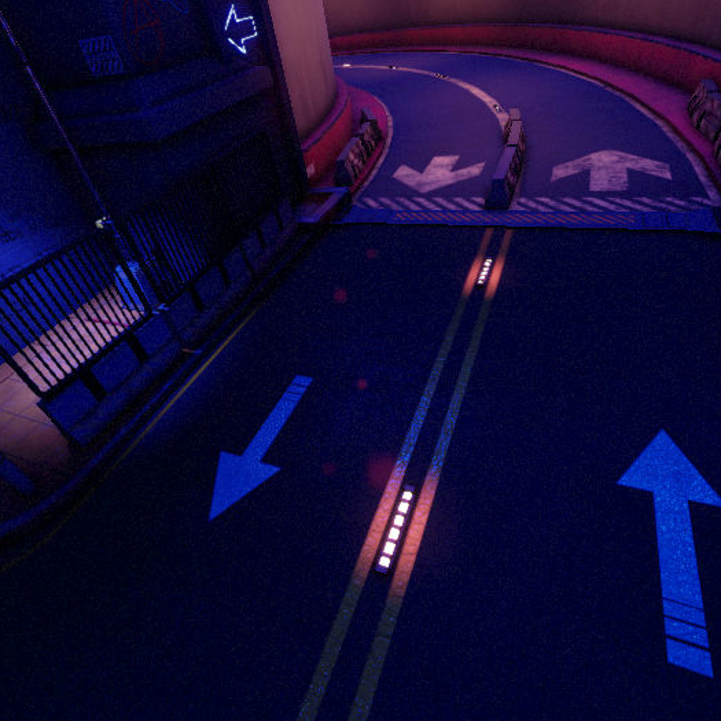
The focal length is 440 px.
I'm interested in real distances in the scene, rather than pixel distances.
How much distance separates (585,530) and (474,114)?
62.9ft

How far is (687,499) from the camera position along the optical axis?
5.45 meters

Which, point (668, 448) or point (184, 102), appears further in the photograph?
point (184, 102)

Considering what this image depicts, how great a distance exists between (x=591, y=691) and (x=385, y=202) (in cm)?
1236

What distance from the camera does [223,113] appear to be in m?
10.1

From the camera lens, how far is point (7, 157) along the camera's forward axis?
9.12 m

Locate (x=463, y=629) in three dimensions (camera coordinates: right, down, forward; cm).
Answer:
(109, 285, 479)

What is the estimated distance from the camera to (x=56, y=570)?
19.7 ft

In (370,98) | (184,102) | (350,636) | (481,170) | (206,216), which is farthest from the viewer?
(370,98)

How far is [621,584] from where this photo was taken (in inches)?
192

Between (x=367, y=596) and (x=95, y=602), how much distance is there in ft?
11.4

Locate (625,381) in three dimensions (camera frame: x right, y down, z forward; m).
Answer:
(4.12, 0.31, 6.92)

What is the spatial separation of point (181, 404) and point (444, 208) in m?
8.96

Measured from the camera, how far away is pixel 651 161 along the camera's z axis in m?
12.8

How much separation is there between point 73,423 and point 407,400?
5.51 meters

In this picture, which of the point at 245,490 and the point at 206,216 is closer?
the point at 245,490

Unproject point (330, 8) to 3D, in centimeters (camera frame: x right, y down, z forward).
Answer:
(-299, -3478, 4218)

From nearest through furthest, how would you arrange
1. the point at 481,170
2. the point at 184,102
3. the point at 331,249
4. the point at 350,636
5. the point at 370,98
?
the point at 350,636, the point at 184,102, the point at 331,249, the point at 481,170, the point at 370,98

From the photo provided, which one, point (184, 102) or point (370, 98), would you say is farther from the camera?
point (370, 98)

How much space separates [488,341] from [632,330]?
2431 millimetres

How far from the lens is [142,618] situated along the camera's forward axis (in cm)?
536

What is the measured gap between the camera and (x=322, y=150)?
15.5m

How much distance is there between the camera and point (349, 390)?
7688 mm
